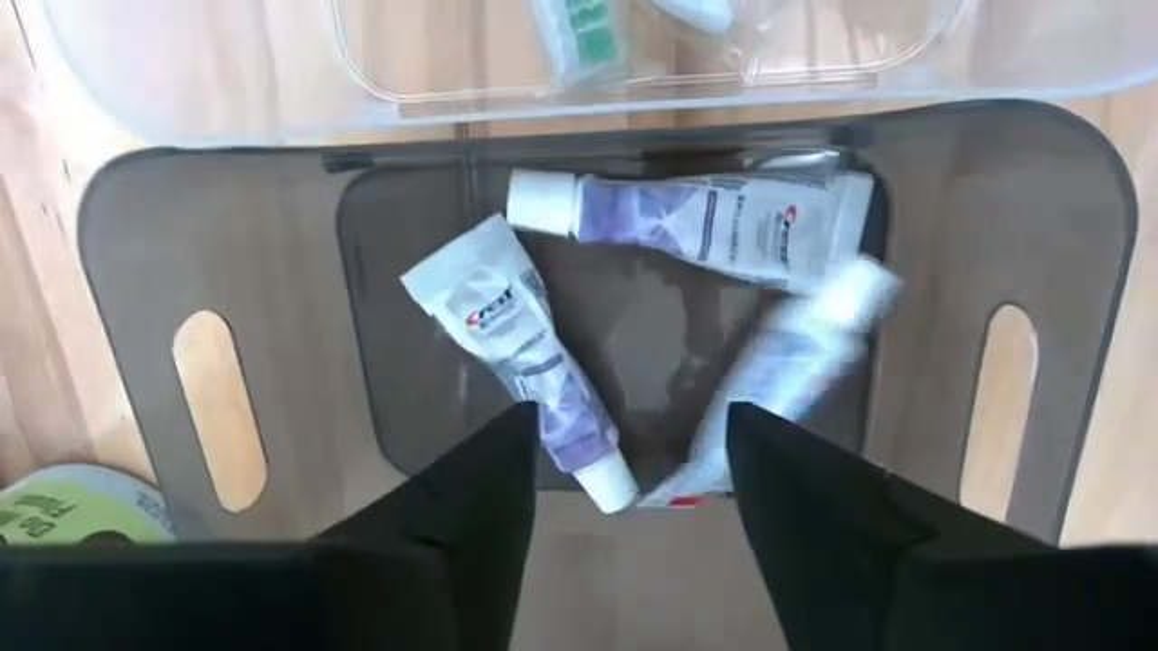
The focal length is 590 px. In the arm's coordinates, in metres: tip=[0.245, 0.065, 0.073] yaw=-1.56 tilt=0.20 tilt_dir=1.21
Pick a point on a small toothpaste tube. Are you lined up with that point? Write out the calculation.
Small toothpaste tube: pixel (766, 228)
Spot straight below the gripper: (664, 320)
Offset right in the image ~ 0.028 m
Offset up in the image ~ 0.031 m
Image right, in the arm's axes = (cos(yaw), sin(yaw)) = (cos(-1.56), sin(-1.56)) = (0.011, -1.000)
Image up, in the arm's axes = (-sin(yaw), cos(yaw)) = (1.000, 0.011)
Move = offset right * image right + offset up * image up = 0.028 * (0.011, -1.000) + 0.031 * (1.000, 0.011) = (0.031, -0.028) m
New position = tip + move = (0.245, 0.065) + (0.031, -0.028) = (0.276, 0.037) m
Length of the move = sqrt(0.031**2 + (-0.028)**2) = 0.042 m
Lined up (within 0.02 m)? 0.042 >= 0.02, so no
